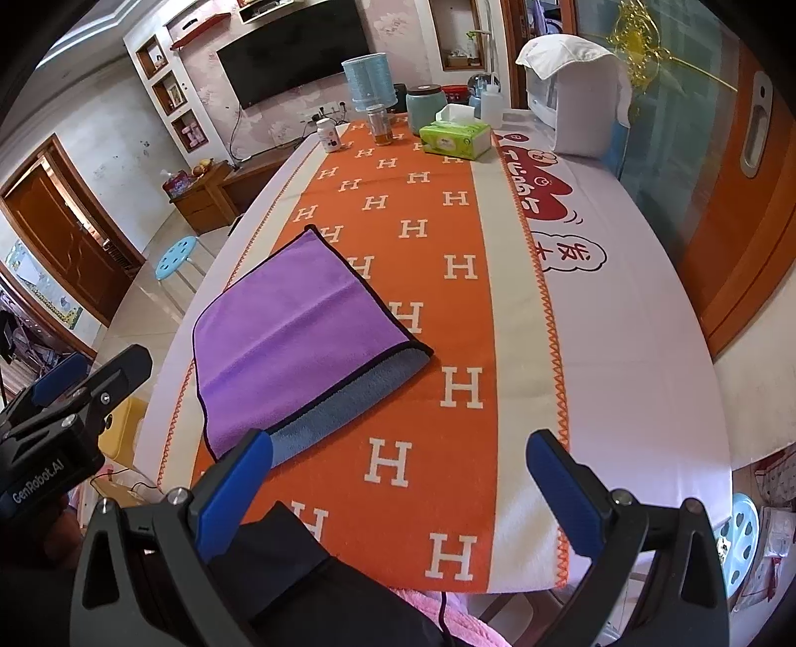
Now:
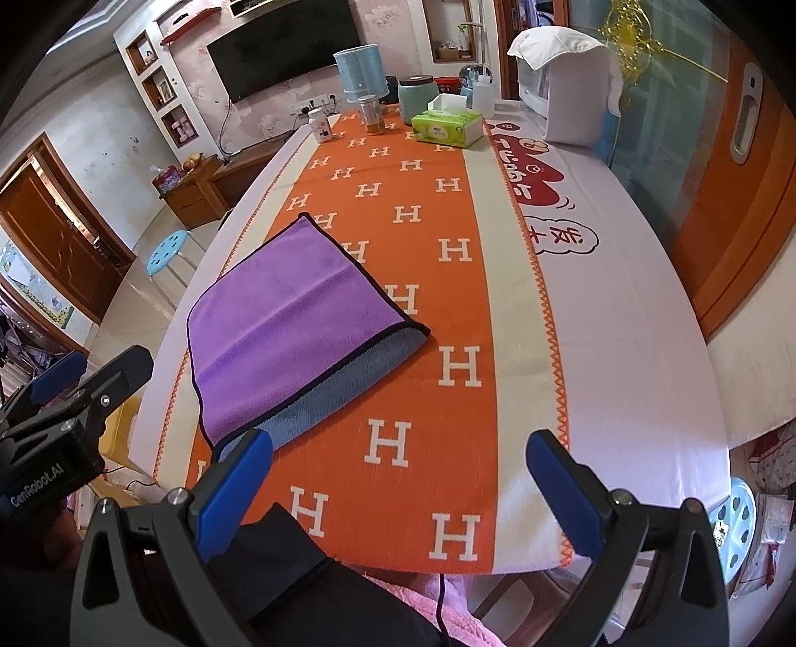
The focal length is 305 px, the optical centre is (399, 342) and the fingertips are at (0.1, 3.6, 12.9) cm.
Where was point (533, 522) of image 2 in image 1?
[530, 543]
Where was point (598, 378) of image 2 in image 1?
[601, 401]
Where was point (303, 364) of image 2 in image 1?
[306, 381]
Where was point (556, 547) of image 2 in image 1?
[552, 569]
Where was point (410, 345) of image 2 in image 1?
[412, 366]
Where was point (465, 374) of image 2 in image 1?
[468, 395]
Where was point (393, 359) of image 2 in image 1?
[395, 379]
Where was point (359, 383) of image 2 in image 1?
[361, 402]
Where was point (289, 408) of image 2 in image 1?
[292, 425]
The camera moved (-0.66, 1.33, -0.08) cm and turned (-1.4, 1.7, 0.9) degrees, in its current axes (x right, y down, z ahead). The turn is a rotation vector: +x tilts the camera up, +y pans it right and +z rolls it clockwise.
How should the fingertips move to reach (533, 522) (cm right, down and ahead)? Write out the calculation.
In image 1: (530, 543)
Lens distortion: too large to triangulate
Estimated depth ≈ 22.5 cm
Right of the camera ≈ 12.3 cm
Down from the camera ≈ 16.5 cm
Offset = (right, down, depth) - fingertips = (12.3, 16.5, 22.5) - (0.1, 3.6, 12.9) = (12.2, 12.9, 9.6) cm
If I closed now, would that point be between the fingertips? no
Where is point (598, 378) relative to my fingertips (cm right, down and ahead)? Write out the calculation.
In image 1: (601, 401)
Lens distortion: too large to triangulate
Estimated depth ≈ 27.8 cm
Right of the camera ≈ 21.6 cm
Down from the camera ≈ 3.9 cm
Offset = (right, down, depth) - fingertips = (21.6, 3.9, 27.8) - (0.1, 3.6, 12.9) = (21.5, 0.3, 14.9) cm
If I closed now, would that point be between the fingertips? no
